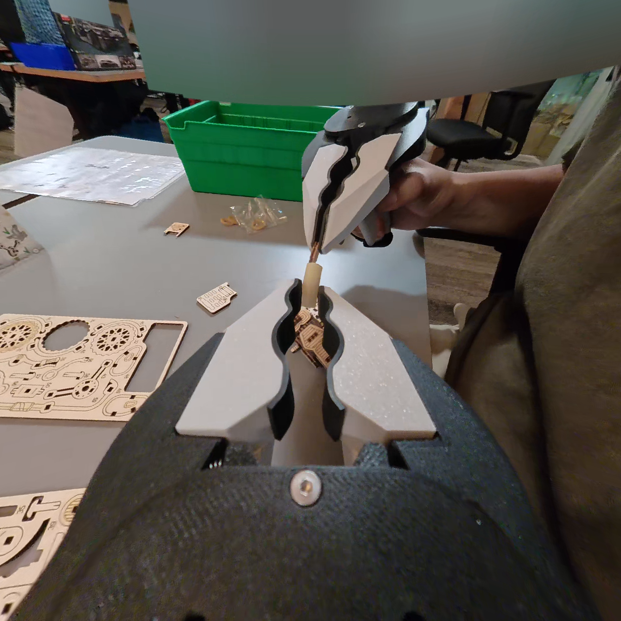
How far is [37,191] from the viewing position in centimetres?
41.0

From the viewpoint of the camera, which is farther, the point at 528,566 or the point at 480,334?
the point at 480,334

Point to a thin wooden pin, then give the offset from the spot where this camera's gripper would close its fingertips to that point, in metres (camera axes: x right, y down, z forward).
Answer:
(314, 257), offset (0.002, -0.017, 0.000)

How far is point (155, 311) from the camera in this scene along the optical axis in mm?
250

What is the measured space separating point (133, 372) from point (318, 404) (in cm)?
14.6

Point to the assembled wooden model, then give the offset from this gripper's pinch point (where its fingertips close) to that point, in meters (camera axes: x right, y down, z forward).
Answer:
[310,337], offset (0.000, 0.035, 0.040)

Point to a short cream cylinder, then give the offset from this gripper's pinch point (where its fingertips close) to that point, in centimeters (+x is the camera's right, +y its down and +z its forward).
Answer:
(310, 284), offset (0.0, -0.1, -0.4)

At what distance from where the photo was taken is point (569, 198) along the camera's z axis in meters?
0.180

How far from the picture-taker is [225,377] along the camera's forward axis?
3.07 inches

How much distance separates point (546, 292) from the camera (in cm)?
17.9

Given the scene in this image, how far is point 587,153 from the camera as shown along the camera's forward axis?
0.577ft

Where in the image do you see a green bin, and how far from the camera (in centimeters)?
(248, 151), 38.1 centimeters

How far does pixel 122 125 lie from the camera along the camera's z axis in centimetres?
211.4

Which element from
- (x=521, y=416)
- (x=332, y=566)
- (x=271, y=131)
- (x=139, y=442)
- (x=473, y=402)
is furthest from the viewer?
(x=271, y=131)

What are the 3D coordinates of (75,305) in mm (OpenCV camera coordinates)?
(-225, -5, 250)

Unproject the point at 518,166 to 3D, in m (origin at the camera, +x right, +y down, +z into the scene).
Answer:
(2.412, -1.672, 3.024)

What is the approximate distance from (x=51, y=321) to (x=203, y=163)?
0.978ft

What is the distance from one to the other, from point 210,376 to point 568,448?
180mm

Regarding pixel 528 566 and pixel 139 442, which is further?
pixel 139 442

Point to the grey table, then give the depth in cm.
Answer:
(101,268), 28.9 cm

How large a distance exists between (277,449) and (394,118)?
242mm

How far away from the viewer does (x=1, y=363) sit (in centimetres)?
20.2
